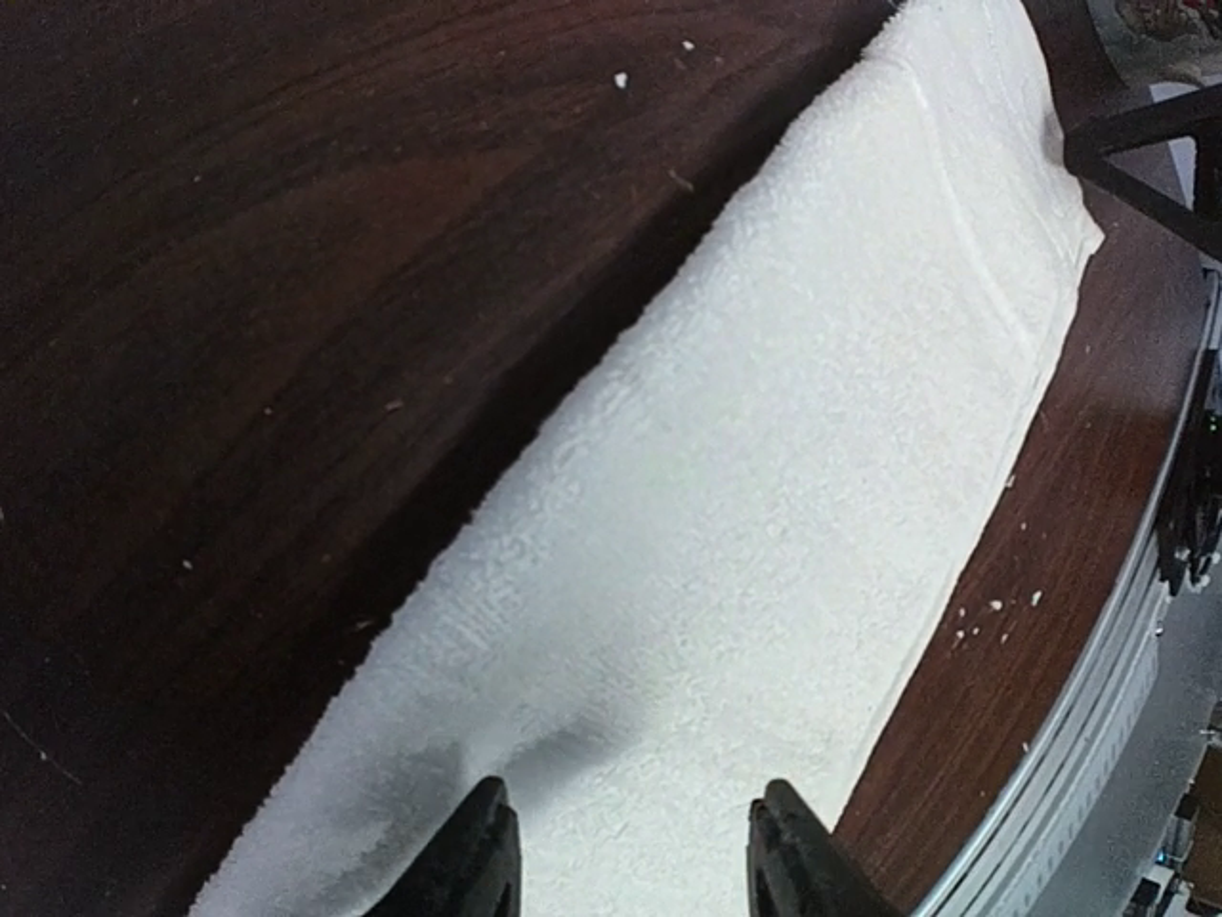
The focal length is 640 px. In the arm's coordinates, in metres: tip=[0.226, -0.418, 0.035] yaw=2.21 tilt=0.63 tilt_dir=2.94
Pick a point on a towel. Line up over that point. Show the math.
Towel: at (684, 610)
Spot straight below the gripper: (587, 767)
Gap right in the image ≈ 0.021 m
Gap up in the image ≈ 0.028 m
Image right, in the arm's axes = (cos(yaw), sin(yaw)) = (cos(2.21), sin(2.21)) = (-0.597, 0.803)
Image up, in the arm's axes = (-sin(yaw), cos(yaw)) = (-0.803, -0.597)
Move = gap right × image right + gap up × image up = 0.021 × (-0.597, 0.803) + 0.028 × (-0.803, -0.597) = (-0.035, 0.000) m
New position = tip + move = (0.226, -0.418) + (-0.035, 0.000) = (0.191, -0.418) m
Distance to move = √((-0.035)² + 0.000²) = 0.035 m
Lined up to begin with (within 0.02 m)? 0.035 ≥ 0.02, so no
